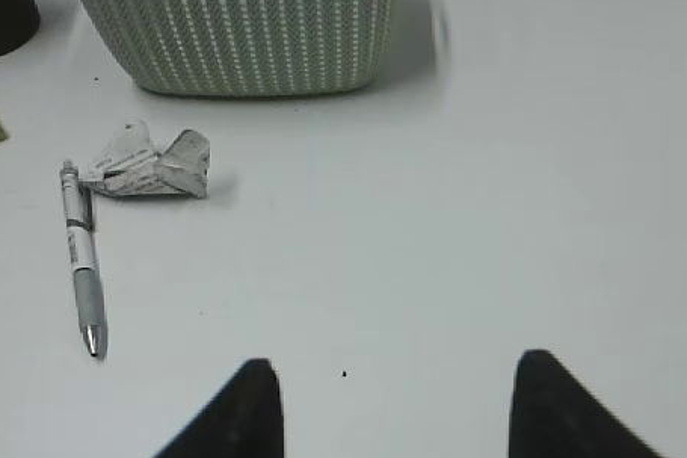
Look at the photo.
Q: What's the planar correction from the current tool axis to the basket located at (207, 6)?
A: Left by 10.4cm; up by 2.5cm
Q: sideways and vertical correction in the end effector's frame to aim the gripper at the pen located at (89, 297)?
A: Left by 16.0cm; down by 11.1cm
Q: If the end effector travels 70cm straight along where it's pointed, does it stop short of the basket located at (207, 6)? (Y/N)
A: N
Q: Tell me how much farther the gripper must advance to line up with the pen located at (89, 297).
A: 25.5cm
